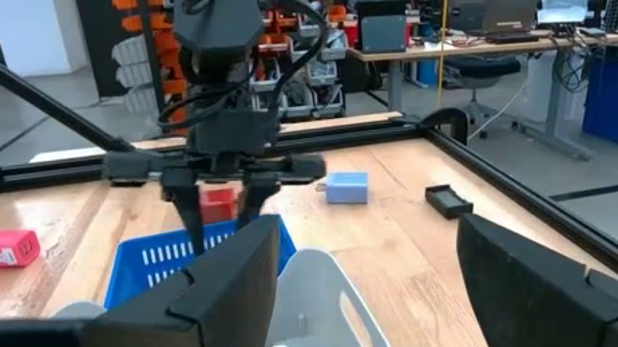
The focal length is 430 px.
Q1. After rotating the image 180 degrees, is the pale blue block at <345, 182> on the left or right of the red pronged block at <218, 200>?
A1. left

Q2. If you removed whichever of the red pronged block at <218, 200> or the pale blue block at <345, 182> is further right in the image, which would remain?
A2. the red pronged block

